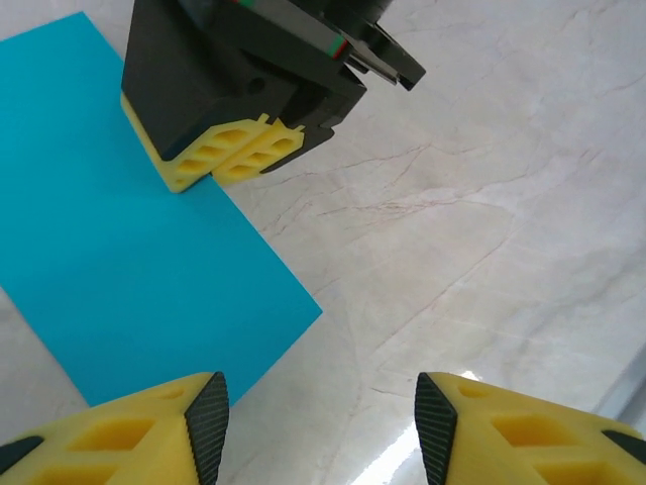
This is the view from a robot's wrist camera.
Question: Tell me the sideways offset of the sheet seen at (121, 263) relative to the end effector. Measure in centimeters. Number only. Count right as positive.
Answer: -8.3

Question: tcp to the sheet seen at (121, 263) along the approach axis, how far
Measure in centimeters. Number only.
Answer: 7.8

